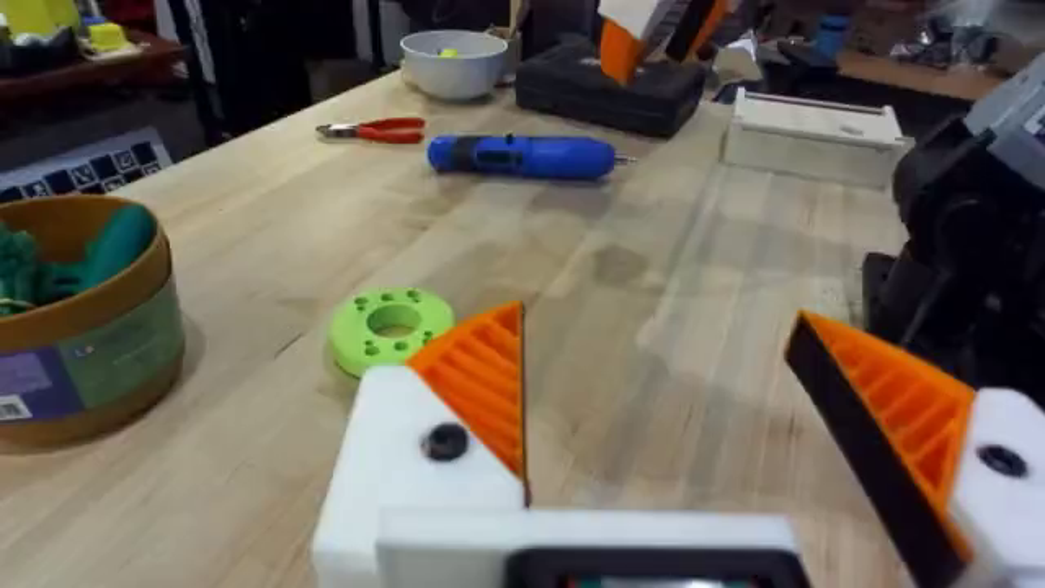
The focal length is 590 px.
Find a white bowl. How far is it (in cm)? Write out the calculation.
Location: (454, 79)
Opposite edges: (404, 64), (502, 64)
Size in the image = 502 - 404 = 98 px
True size ≈ 13.6 cm
Depth = focal length × true size / size in the image = 590 × 13.6 / 98 = 81.9 cm
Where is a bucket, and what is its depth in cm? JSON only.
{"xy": [92, 350], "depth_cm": 31.9}
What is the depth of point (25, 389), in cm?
31.0
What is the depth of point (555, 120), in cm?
82.3
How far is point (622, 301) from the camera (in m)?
0.488
